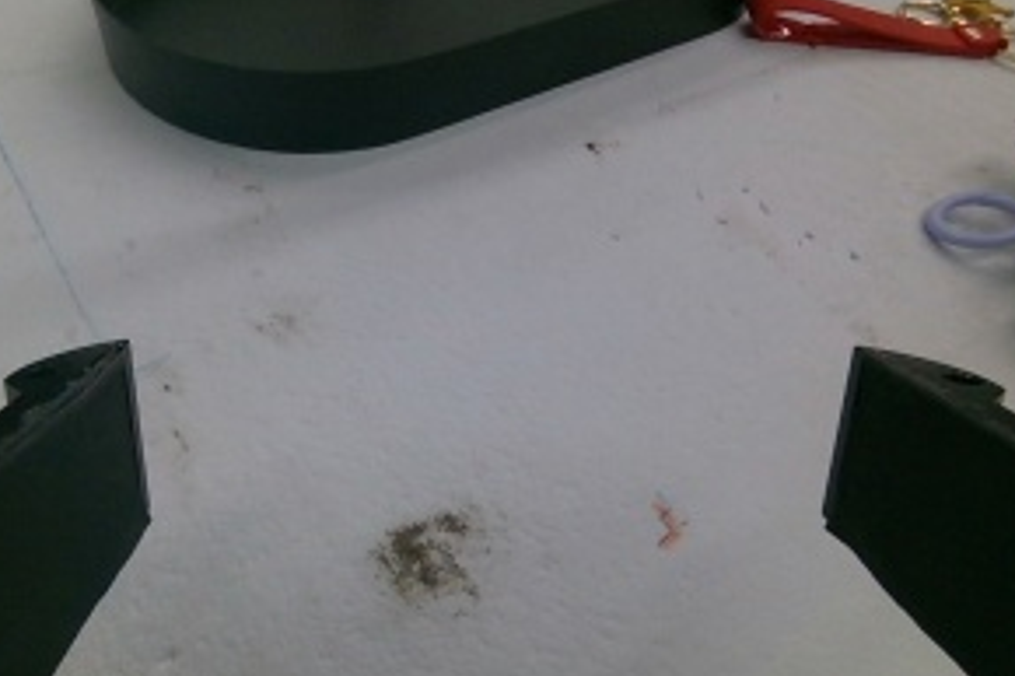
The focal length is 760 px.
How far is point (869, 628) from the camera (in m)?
0.165
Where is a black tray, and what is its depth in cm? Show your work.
Location: (309, 33)
Edges: (103, 33), (705, 33)
Apparent size = 705 - 103 = 602 px
Real size ≈ 23.9 cm
Depth = focal length * real size / apparent size = 760 * 23.9 / 602 = 30.2 cm
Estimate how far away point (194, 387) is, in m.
0.194
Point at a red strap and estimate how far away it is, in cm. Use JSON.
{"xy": [799, 15], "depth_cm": 32.2}
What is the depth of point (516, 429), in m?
0.193
